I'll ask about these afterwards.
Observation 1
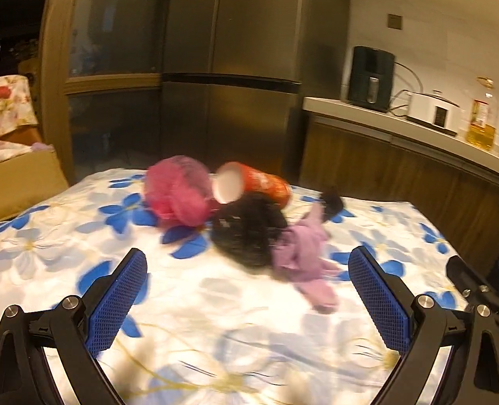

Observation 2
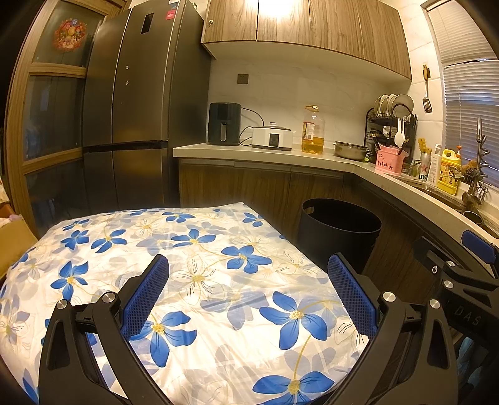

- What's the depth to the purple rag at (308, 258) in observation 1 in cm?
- 22.9 cm
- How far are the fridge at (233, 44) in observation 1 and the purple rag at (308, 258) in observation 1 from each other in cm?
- 83.4 cm
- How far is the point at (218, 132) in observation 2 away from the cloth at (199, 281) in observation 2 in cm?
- 107.6 cm
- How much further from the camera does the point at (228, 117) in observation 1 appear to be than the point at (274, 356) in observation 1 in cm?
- 73.1 cm
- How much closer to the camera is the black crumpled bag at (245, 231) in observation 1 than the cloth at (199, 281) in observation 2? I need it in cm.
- 5.8 cm
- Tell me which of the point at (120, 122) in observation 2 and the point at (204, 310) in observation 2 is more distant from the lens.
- the point at (120, 122) in observation 2
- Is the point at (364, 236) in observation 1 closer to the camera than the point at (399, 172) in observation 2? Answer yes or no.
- yes
